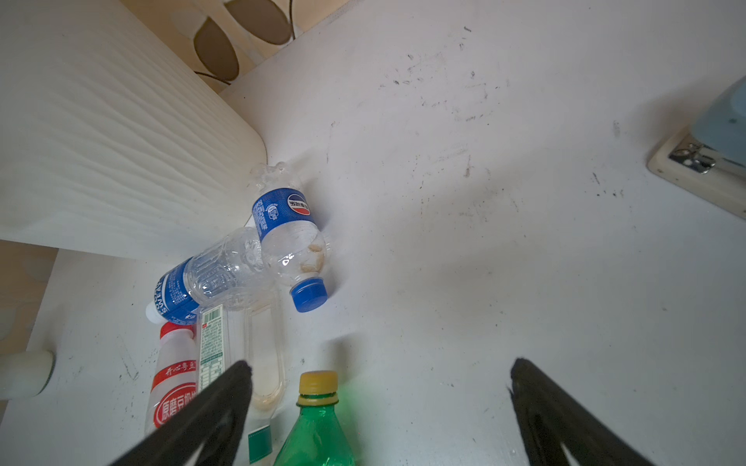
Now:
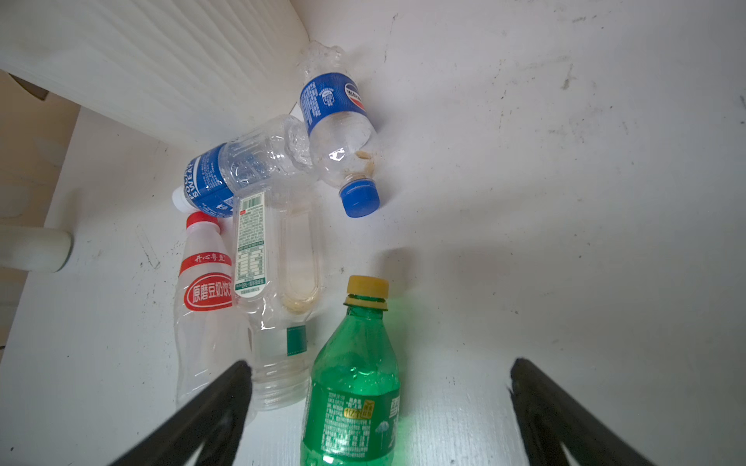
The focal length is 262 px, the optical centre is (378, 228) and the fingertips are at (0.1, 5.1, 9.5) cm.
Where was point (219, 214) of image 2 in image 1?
[188, 322]
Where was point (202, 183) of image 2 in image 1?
[169, 299]
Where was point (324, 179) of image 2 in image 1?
[278, 281]
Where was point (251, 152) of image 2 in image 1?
[211, 267]
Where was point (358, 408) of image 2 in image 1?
out of view
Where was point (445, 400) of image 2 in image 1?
out of view
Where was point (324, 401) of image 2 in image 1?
out of view
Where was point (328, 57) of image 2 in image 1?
[273, 173]
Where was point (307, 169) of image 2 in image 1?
[260, 275]
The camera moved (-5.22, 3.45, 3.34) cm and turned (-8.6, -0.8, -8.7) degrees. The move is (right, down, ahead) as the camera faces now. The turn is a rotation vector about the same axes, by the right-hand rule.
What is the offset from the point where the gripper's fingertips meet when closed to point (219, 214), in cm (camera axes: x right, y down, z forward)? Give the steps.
In image 1: (188, 322)
Lens distortion: small, but non-square pixels can throw off triangulation
Depth ≈ 26.7 cm
Right of the camera ≈ -16.4 cm
Down from the camera ≈ -1.4 cm
Offset = (right, down, depth) - fingertips = (-16.4, -1.4, 26.7) - (0.1, 5.1, 9.5) = (-16.5, -6.5, 17.2) cm
Between the fingers? no
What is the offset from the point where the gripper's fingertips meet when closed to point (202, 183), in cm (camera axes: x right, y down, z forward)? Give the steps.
In image 1: (169, 299)
Lens distortion: small, but non-square pixels can throw off triangulation
Depth ≈ 25.1 cm
Right of the camera ≈ -17.0 cm
Down from the camera ≈ -4.0 cm
Offset = (right, down, depth) - fingertips = (-17.0, -4.0, 25.1) - (0.1, 5.1, 9.5) = (-17.1, -9.1, 15.6) cm
Between the fingers? no
